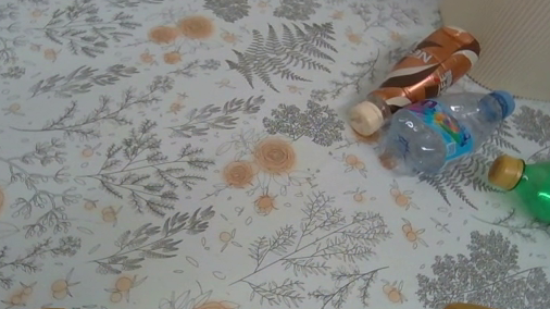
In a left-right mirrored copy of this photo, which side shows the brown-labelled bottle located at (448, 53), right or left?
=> left
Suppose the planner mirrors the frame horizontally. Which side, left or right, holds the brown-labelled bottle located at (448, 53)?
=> left
